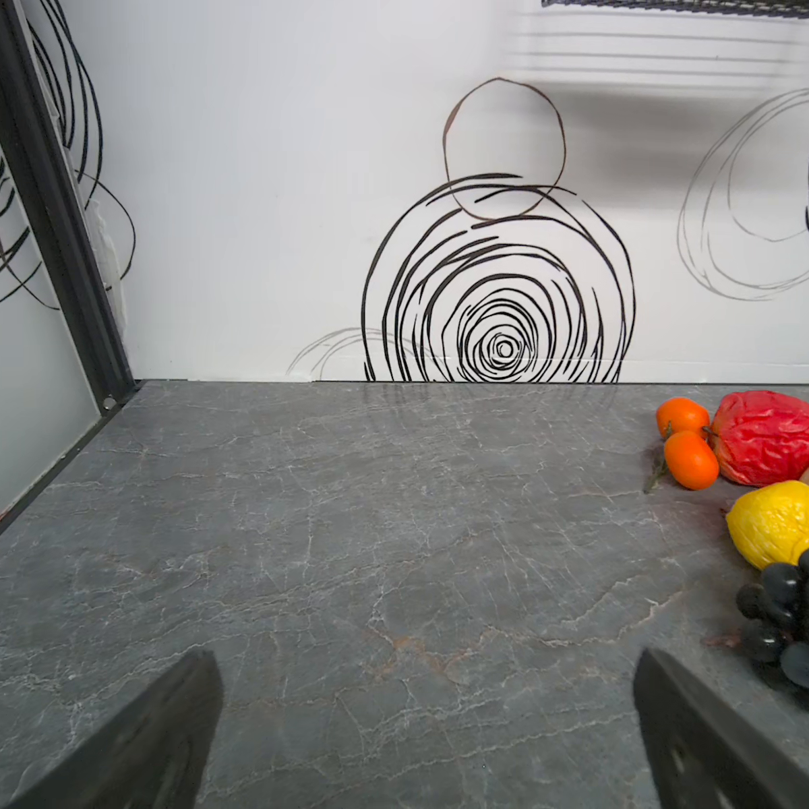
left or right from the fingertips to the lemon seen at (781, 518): right
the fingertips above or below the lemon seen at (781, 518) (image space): below
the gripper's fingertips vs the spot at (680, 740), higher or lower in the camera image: higher
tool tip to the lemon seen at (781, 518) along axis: 15 cm
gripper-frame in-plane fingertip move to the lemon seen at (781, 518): 21 cm to the right / 9 cm down
